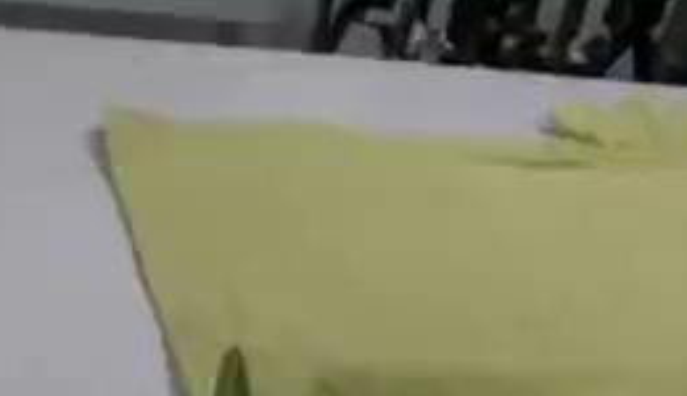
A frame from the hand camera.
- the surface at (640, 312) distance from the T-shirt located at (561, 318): 39 millimeters
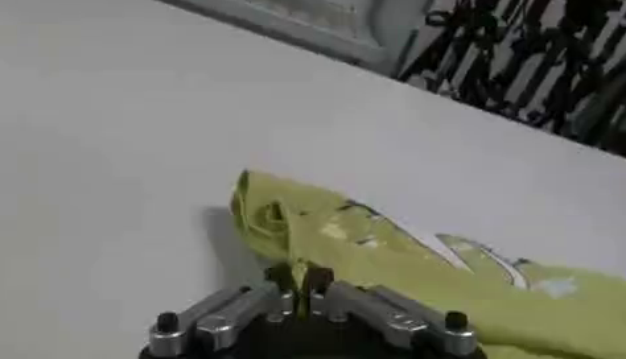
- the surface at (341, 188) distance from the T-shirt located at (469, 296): 124 millimeters
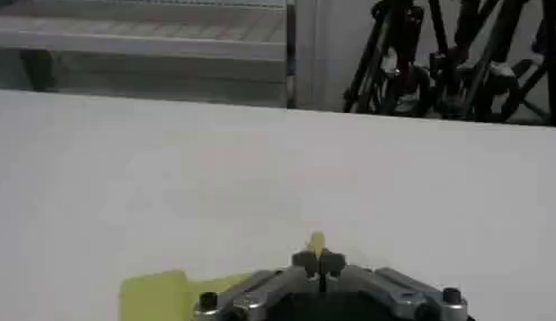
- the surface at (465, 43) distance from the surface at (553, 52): 263 millimeters
